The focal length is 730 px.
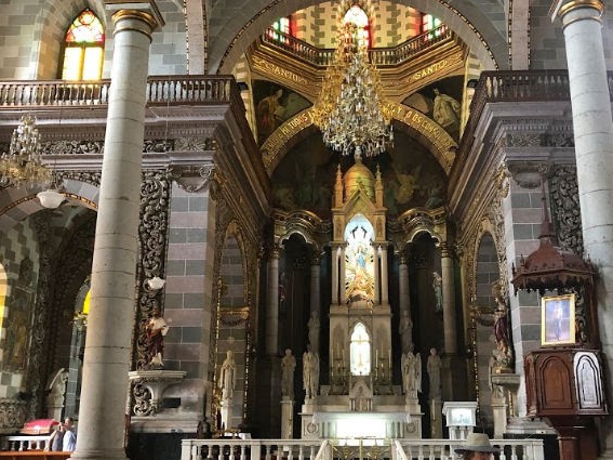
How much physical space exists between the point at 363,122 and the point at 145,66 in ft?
18.4

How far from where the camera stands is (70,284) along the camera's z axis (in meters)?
21.0

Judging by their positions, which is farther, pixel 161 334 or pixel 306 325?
pixel 306 325

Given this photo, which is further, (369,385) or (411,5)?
(369,385)

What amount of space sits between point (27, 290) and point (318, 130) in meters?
10.5

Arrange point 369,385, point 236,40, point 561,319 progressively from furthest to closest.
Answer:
point 369,385 → point 236,40 → point 561,319

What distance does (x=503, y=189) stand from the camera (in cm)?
1460

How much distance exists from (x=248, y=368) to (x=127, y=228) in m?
10.8

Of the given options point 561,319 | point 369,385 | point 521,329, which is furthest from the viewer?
point 369,385

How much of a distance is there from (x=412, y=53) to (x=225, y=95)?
998cm

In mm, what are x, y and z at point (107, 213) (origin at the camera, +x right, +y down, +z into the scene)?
(-2678, -220, 9946)

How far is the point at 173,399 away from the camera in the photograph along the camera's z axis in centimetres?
1337

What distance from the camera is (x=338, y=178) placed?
924 inches

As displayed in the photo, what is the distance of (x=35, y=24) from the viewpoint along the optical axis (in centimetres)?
1685

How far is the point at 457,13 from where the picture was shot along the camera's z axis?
16143mm

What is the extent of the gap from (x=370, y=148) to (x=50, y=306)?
1046 cm

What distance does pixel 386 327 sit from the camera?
2165 cm

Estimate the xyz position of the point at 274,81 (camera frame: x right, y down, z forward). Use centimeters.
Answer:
(-102, -471, 2313)

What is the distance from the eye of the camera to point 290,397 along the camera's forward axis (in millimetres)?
20499

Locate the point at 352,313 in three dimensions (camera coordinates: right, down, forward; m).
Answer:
(1.41, 2.51, 21.92)

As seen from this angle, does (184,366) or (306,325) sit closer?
(184,366)

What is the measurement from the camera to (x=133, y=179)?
33.5 feet

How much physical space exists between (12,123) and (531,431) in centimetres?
1195
